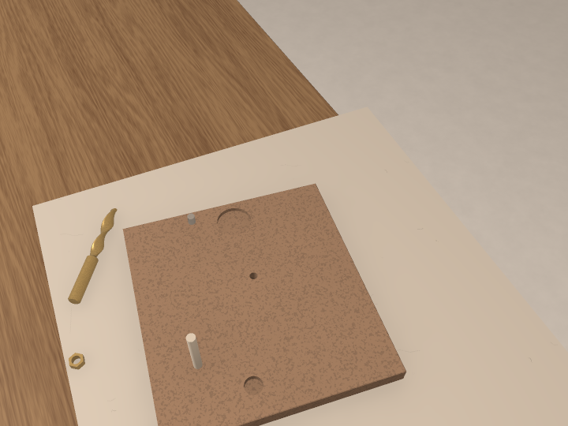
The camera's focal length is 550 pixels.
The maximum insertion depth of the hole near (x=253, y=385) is 5 mm.
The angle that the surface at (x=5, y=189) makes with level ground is 0 deg.
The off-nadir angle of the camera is 39 deg.
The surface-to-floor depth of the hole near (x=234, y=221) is 4 mm.
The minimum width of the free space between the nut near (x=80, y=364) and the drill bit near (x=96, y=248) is 41 mm.
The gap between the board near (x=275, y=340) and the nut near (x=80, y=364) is 43 mm.
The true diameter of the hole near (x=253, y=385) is 13 mm.
